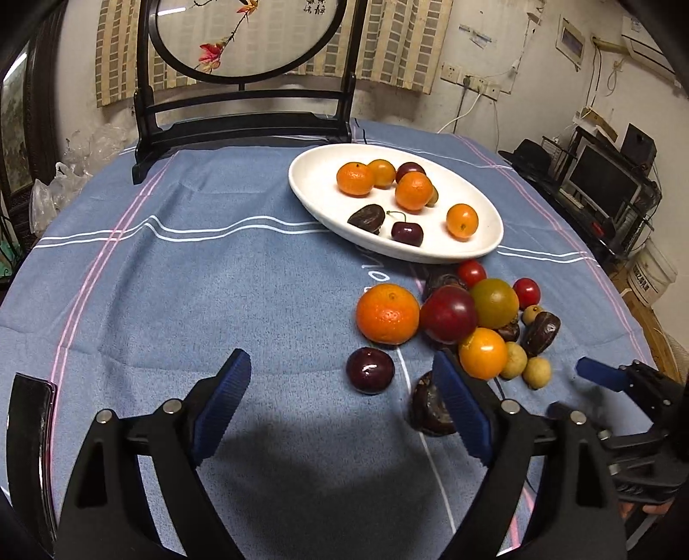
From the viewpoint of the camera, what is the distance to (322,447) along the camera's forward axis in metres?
0.125

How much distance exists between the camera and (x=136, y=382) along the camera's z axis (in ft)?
0.407

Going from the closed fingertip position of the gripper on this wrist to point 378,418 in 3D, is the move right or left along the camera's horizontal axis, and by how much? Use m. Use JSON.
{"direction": "right", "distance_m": 0.023}

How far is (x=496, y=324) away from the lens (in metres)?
0.162

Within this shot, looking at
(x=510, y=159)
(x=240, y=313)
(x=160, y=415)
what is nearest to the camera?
(x=160, y=415)

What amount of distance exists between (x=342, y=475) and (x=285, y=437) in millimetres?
38

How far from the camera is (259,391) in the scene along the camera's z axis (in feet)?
0.468

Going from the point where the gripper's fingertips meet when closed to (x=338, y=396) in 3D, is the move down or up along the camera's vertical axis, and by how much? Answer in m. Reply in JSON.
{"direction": "down", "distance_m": 0.033}

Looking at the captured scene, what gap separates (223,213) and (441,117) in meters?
1.160

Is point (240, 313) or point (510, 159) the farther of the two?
point (510, 159)

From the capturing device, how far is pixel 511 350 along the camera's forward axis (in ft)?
0.527

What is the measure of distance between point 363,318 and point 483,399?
0.099m

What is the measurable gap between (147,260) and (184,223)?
61mm

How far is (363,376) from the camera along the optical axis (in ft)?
0.463

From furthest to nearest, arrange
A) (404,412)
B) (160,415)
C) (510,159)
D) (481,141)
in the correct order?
(481,141)
(510,159)
(404,412)
(160,415)

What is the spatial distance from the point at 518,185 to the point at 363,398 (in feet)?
1.798

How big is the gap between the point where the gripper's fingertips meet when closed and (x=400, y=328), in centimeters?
4.8

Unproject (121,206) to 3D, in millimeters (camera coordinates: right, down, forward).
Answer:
(-282, -99, 243)

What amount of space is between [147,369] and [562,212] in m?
1.299

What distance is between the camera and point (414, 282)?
0.730 ft

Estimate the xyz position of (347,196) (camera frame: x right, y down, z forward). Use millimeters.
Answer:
(8, -100, 294)

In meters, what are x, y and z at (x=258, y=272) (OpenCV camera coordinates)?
(-0.066, -0.009, 0.205)

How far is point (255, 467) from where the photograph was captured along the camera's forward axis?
111 mm

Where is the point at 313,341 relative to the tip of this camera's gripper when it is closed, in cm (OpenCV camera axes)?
(-1.8, 0.4, 4.2)

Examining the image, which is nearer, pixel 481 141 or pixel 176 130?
pixel 176 130

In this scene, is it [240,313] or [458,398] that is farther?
[240,313]

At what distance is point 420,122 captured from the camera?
39.45 inches
